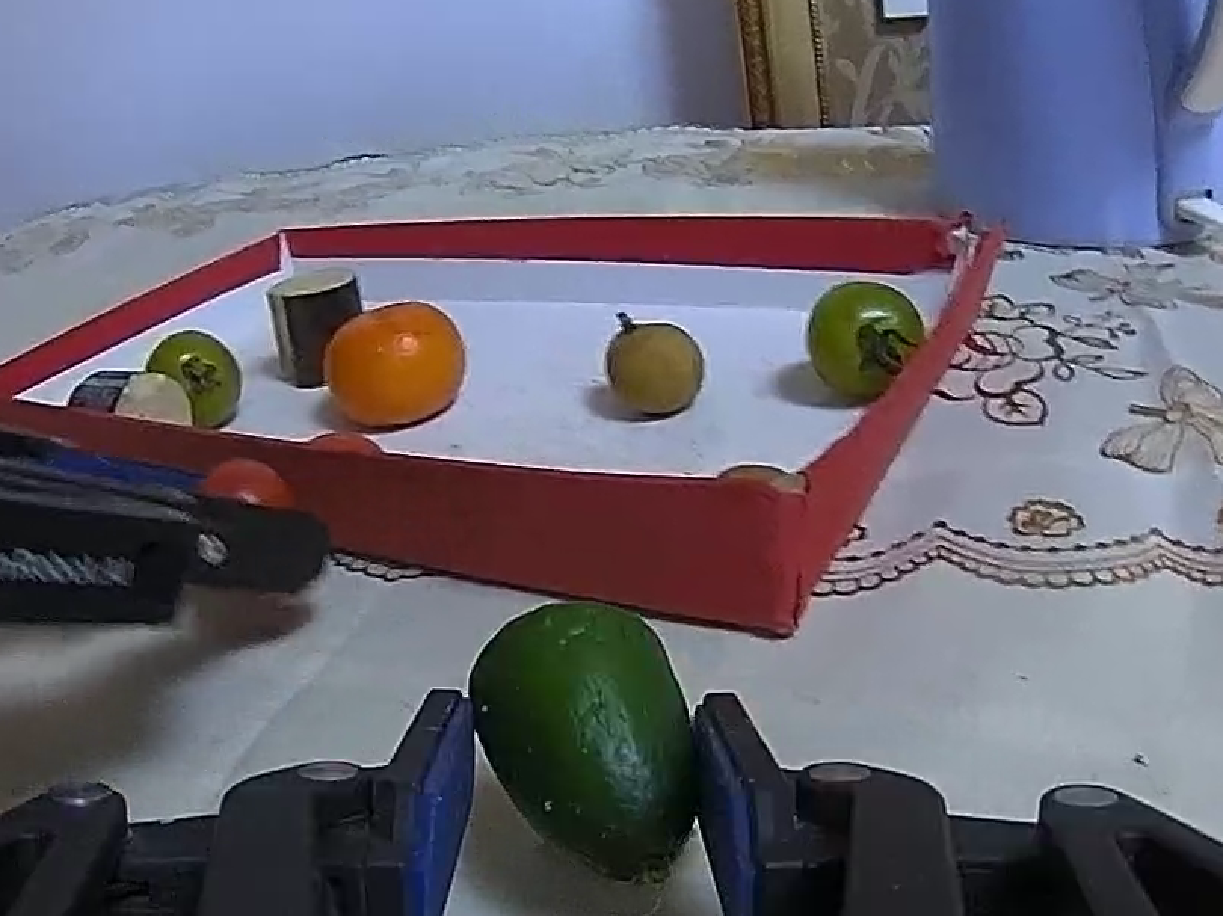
width of the green avocado located at (595, 750) (centimetres): 2.5
real length of the green avocado located at (595, 750) (centimetres): 3.8
